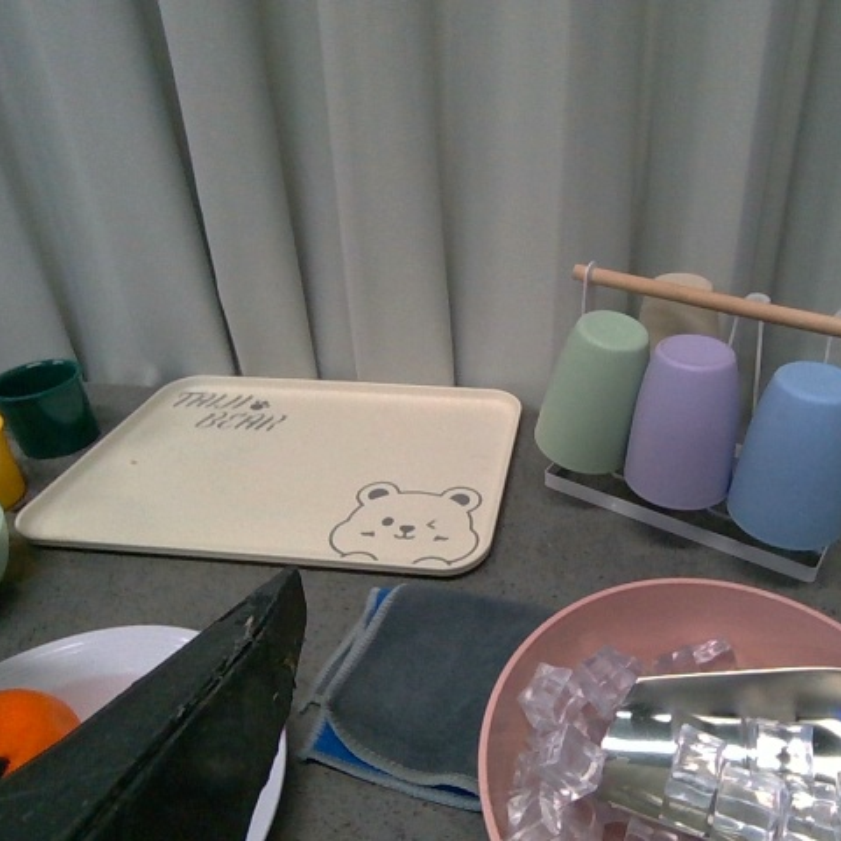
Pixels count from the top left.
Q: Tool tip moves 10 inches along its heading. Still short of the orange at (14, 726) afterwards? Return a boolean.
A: False
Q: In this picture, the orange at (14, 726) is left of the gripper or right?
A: Left
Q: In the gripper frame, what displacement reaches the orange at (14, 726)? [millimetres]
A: Left by 253 millimetres, then down by 222 millimetres, then forward by 141 millimetres
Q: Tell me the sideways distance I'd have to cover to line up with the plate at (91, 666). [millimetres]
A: Left by 265 millimetres
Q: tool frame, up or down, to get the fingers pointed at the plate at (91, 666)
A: Down
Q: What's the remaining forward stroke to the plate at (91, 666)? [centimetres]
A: Around 21 centimetres
